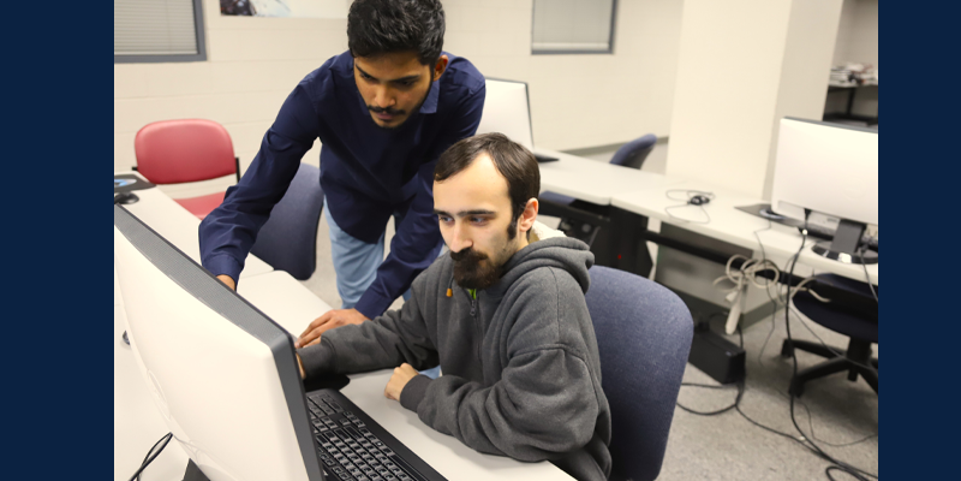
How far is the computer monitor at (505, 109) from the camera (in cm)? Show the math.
Edge pixels: (524, 82), (524, 146)
Actual size: about 27.8 cm
Size in pixels = 146 - 82 = 64 px
Focal length: about 640 px
Depth = focal length * actual size / size in pixels = 640 * 27.8 / 64 = 278.0 cm
